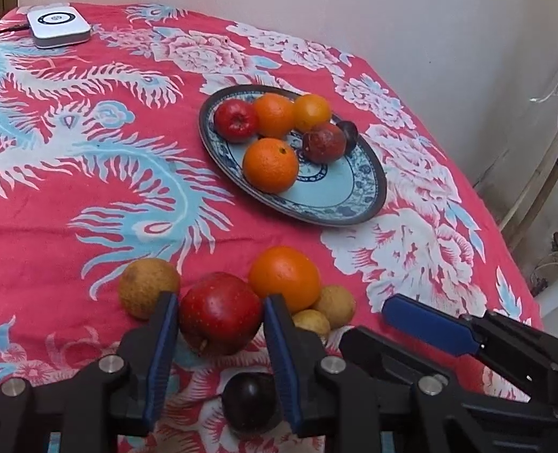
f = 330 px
nearer item, the point at x=382, y=215 vs the dark plum at x=247, y=400: The dark plum at x=247, y=400
closer: the point at x=426, y=119 or the red floral cloth at x=17, y=184: The red floral cloth at x=17, y=184
camera range to the point at x=126, y=94: 21.7 cm
the blue-patterned plate at x=344, y=200 depth from viewpoint: 23.2 cm
the red apple at x=220, y=318 depth: 10.9 cm
nearest to cam (the point at x=311, y=149|the point at x=114, y=372): The point at x=114, y=372
Distance (the point at x=426, y=119, the red floral cloth at x=17, y=184): 78.7 cm
